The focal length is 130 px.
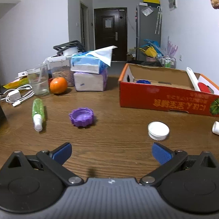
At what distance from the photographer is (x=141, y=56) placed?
2712mm

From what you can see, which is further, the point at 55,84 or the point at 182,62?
the point at 182,62

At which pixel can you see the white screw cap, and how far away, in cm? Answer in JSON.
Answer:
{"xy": [158, 131], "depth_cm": 22.5}

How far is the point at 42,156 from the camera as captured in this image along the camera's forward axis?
0.081m

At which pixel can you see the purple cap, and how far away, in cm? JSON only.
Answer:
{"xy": [82, 116], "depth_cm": 27.8}

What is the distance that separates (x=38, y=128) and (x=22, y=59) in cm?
326.0

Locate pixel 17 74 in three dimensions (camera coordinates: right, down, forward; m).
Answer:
(-2.500, -0.951, 2.649)

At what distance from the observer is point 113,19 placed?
11.968 ft

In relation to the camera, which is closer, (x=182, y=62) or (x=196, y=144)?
(x=196, y=144)

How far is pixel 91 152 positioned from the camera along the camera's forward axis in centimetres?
20.9

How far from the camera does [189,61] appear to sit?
1.303 m

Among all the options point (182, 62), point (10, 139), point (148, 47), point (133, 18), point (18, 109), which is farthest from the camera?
point (133, 18)

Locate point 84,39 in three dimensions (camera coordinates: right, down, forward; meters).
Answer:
(-0.781, -2.129, 3.350)

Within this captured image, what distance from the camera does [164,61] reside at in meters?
1.718

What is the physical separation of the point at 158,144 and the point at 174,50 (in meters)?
2.174

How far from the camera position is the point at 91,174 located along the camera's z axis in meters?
0.171

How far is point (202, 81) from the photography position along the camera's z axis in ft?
1.301

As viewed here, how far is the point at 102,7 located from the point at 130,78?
15.097 feet

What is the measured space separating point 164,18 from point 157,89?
275.9 centimetres
